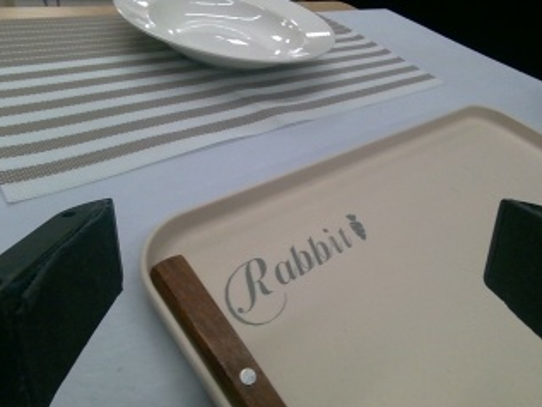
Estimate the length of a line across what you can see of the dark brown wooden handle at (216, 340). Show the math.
Real size ≈ 1.6 cm
Edges: (198, 353), (233, 329)
Size in the image = √((233 − 198)² + (353 − 329)²) = 42 px
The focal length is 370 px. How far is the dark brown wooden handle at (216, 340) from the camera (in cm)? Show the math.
Distance from the camera = focal length × real size / size in the image = 370 × 1.6 / 42 = 14.1 cm
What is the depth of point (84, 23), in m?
0.366
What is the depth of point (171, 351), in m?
0.149
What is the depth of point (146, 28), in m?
0.299
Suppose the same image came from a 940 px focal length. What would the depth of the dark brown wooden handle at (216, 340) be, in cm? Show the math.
Distance from the camera = focal length × real size / size in the image = 940 × 1.6 / 42 = 35.8 cm
